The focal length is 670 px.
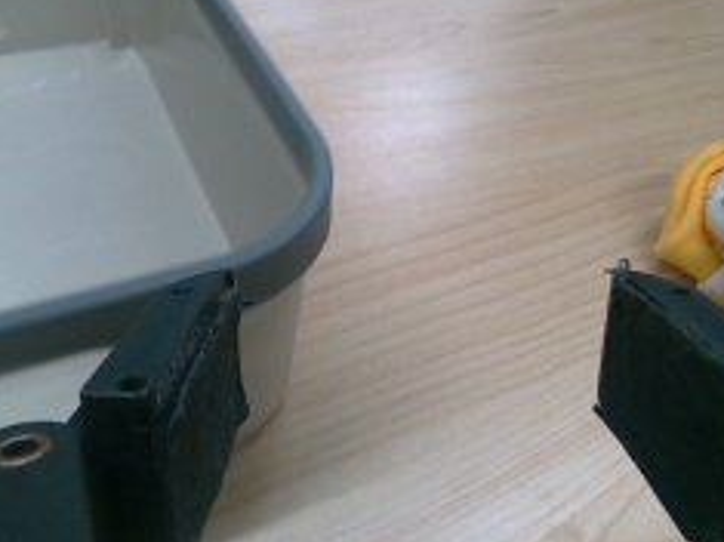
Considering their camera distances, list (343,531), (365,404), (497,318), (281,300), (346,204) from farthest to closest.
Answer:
1. (346,204)
2. (497,318)
3. (365,404)
4. (343,531)
5. (281,300)

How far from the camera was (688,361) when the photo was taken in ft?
0.25

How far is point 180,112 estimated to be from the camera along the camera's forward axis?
11.48 inches

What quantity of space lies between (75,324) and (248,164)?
10.3 centimetres

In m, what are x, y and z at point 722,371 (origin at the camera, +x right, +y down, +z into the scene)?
(0.038, 0.011, 0.071)

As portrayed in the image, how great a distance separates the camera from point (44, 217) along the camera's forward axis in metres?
0.27

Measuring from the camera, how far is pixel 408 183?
30.0 cm

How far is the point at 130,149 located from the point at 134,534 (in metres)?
0.26

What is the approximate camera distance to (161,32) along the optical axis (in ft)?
0.98

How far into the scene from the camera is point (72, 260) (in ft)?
0.82

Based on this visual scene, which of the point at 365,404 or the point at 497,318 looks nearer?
the point at 365,404

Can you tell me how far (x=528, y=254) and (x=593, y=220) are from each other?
4.1cm

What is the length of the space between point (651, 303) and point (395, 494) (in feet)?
0.43

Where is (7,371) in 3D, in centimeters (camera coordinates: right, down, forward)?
(-6.7, 1.9, 12.4)

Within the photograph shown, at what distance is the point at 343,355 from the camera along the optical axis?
0.763 ft

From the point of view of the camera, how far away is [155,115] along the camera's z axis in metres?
0.32

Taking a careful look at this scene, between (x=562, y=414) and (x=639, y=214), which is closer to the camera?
(x=562, y=414)

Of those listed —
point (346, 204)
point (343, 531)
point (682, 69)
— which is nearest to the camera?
point (343, 531)

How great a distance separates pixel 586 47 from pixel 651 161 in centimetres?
10.9

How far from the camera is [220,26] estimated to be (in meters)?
0.21

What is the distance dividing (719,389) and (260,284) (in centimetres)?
9.4

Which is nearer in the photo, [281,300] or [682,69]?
[281,300]

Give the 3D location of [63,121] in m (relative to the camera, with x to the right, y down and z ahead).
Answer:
(-0.138, -0.069, 0.308)
